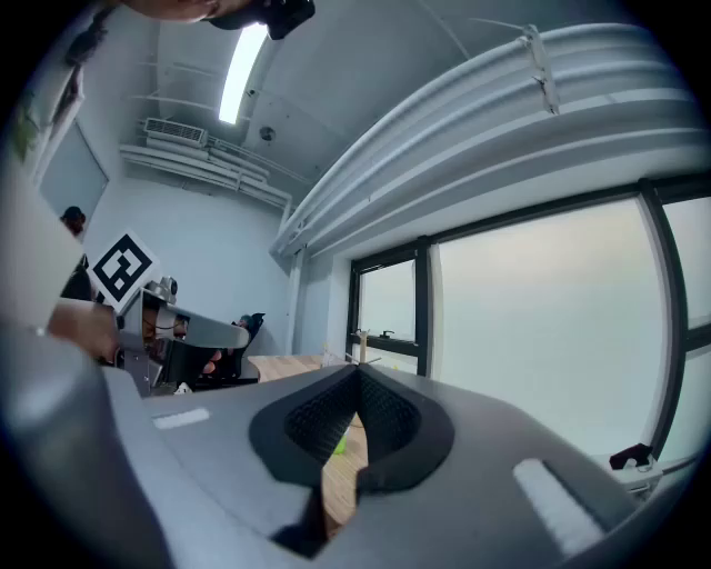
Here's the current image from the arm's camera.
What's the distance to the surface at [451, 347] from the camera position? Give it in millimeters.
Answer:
Somewhere near 1057 mm.
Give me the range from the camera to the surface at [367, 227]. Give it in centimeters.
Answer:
It's roughly 149.7 cm from the lens.
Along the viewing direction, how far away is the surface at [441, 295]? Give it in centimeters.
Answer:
Approximately 119.1 cm.
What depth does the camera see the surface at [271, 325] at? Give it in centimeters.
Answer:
I'd say 230.7 cm.
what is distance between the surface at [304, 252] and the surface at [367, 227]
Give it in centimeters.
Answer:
I'd say 119.1 cm.
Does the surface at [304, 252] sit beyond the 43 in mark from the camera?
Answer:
yes
